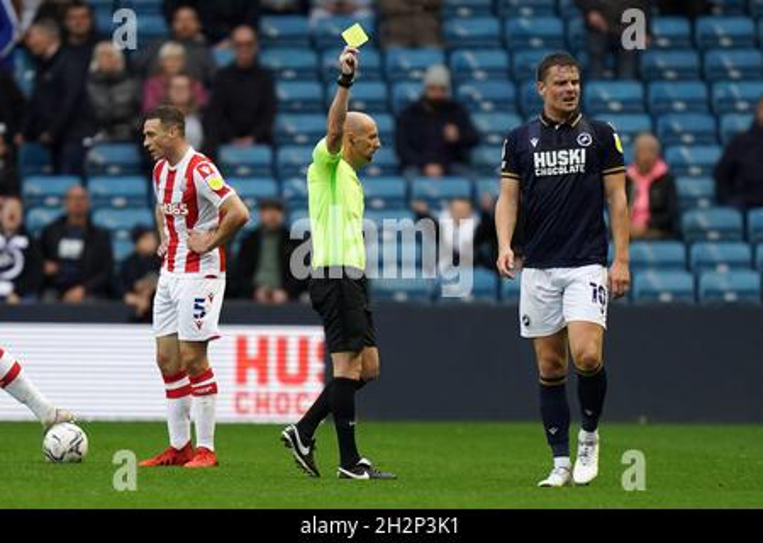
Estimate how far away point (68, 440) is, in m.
12.77
